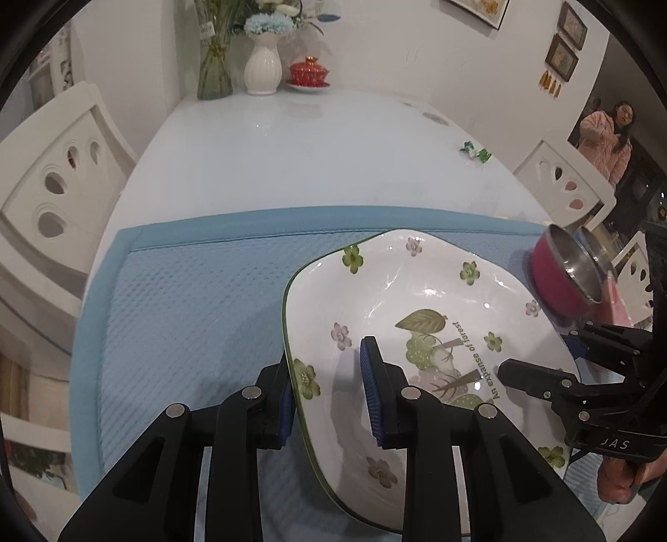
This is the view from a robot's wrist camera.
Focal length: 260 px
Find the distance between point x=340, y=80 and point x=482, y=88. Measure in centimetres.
Roughly 55.6 centimetres.
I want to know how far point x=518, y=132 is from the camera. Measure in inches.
Roughly 27.2 inches.
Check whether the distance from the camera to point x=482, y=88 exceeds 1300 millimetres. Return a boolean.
False
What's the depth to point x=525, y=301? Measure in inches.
Roughly 6.2 inches.
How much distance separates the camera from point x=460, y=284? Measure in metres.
Roughly 0.170 metres.
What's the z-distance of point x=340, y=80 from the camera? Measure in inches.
Roughly 22.5 inches.
